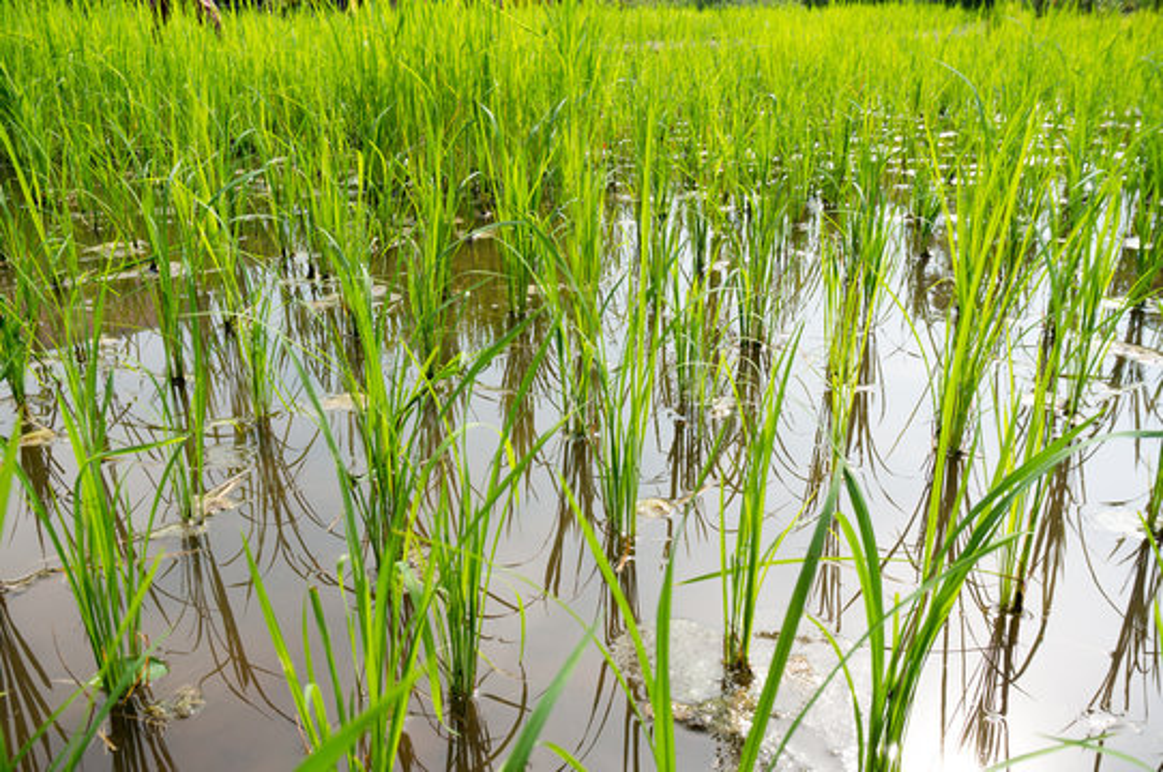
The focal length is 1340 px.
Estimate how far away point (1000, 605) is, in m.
1.298
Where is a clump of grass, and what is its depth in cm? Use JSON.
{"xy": [749, 520], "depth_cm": 117.2}
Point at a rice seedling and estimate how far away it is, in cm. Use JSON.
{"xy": [99, 524], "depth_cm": 113.4}
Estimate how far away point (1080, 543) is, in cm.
140.9
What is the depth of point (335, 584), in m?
1.344
